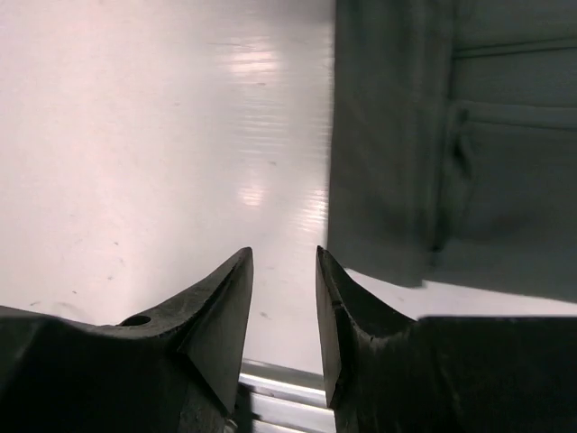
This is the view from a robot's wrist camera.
1. does the spot at pixel x=322, y=374 exceed 510 mm in distance from the camera
No
2. Which of the spot at pixel x=369, y=215 and the spot at pixel x=251, y=233 is the camera farther from?
The spot at pixel x=251, y=233
3. What's the camera depth reading for the spot at pixel x=492, y=212?
201 mm
4. closer to camera: the spot at pixel x=310, y=305 or the spot at pixel x=341, y=169?
The spot at pixel x=341, y=169
5. Are the camera and the spot at pixel x=91, y=68 separated by more than 200 mm?
Yes
